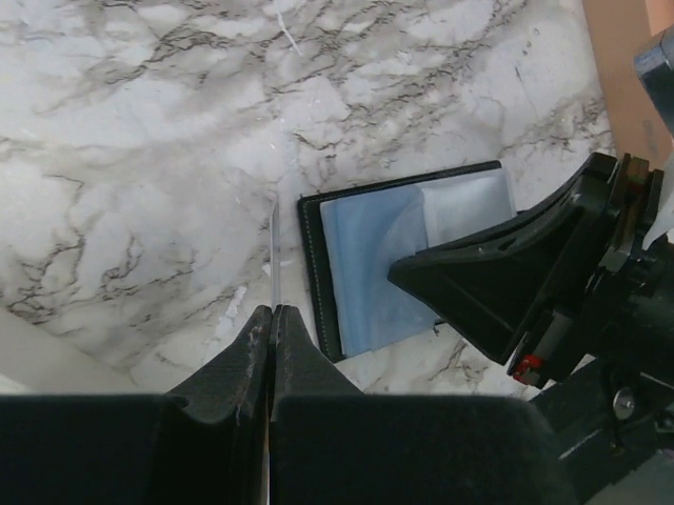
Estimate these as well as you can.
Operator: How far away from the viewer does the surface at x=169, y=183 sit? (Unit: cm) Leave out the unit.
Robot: 23.3
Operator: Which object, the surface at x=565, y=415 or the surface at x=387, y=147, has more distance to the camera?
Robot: surface at x=565, y=415
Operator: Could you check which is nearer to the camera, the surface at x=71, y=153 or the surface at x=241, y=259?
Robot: surface at x=71, y=153
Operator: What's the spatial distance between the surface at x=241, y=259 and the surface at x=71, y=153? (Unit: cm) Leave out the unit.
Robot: 10.1
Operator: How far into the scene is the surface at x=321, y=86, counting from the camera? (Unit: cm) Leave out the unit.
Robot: 27.0
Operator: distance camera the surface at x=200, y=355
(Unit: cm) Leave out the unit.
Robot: 24.8
